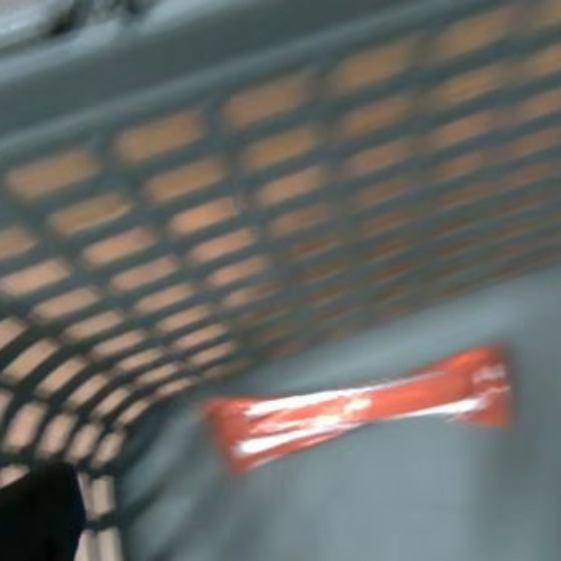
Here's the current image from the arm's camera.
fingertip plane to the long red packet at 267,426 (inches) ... 7.6
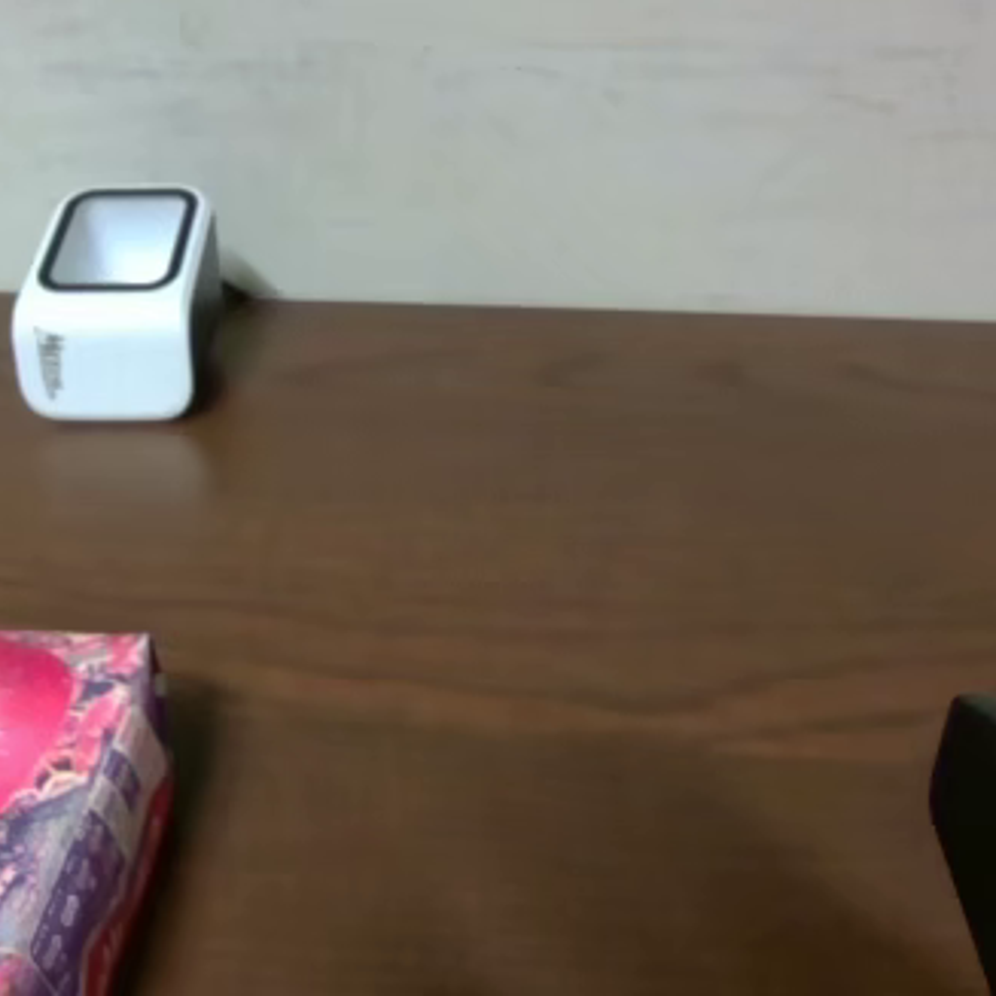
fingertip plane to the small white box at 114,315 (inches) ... 14.8
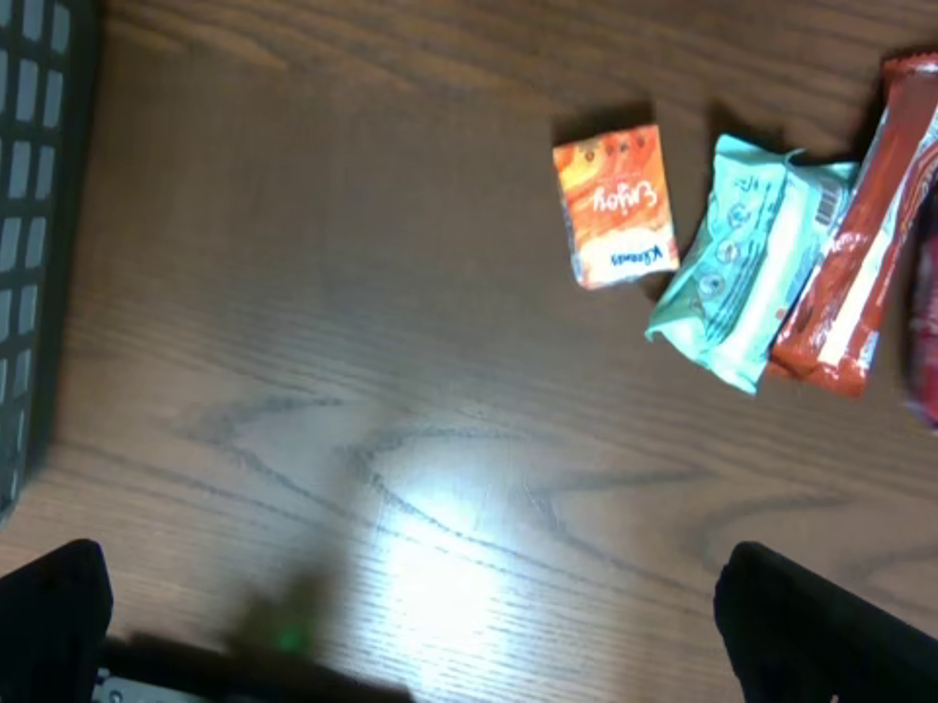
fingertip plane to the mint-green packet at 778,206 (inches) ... 9.1
